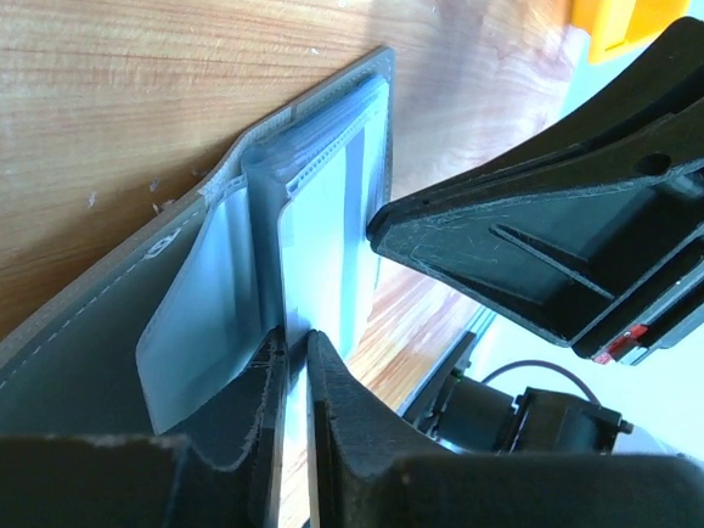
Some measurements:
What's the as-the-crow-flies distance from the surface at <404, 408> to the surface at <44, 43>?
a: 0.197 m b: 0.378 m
b: 0.378 m
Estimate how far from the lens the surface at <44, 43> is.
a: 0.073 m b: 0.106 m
a: 0.073 m
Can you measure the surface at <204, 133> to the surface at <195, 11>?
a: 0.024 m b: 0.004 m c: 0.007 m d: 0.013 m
a: 0.024 m
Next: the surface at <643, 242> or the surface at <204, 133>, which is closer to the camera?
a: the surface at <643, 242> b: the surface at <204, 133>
b: the surface at <204, 133>
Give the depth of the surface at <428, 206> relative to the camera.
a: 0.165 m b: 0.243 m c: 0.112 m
a: 0.165 m
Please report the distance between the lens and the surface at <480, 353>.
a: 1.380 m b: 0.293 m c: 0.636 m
c: 0.636 m
